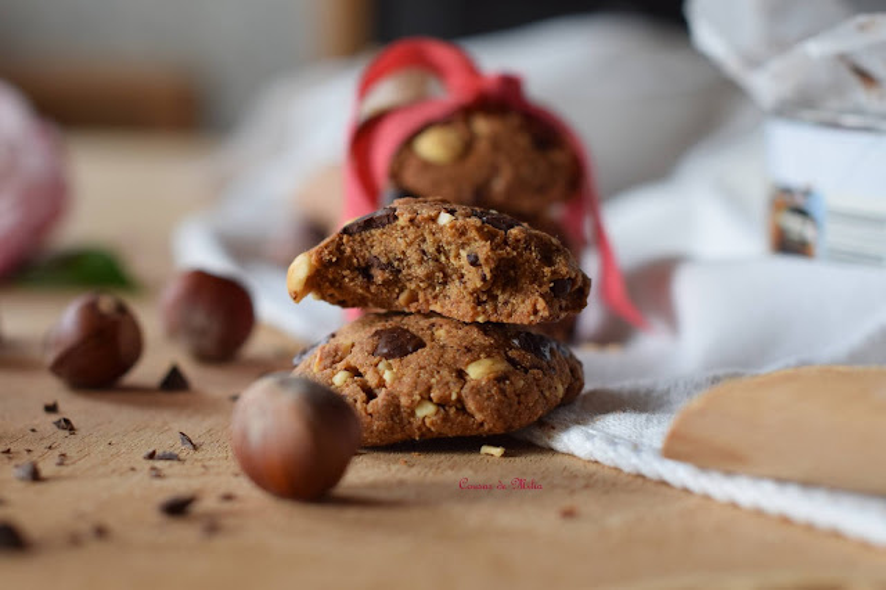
Distance from the chocolate chunk at <396, 342> to the red ribbon at <460, 96>, in centimetres?
Answer:
It's about 9.0cm.
Distance from the top cookie at <445, 265> to the bottom cookie at <443, 377>, in centimetres?
Answer:
It's about 1.9cm.
Distance from the surface at <92, 341> to the surface at <726, 283>, in centimetres?
Answer:
It's about 13.2cm.
Distance from the surface at <36, 291> to the whole hazelnut at <294, 435>, in centimetres?
Answer:
It's about 20.8cm.
Estimate the distance between the camera and the red ribbon. I need it in centimetres.
Answer:
Somewhere near 32.5cm.
Please report the distance between the lens and the whole hazelnut at <294, 435>. I need it in centimetres.
Answer:
22.3cm from the camera.
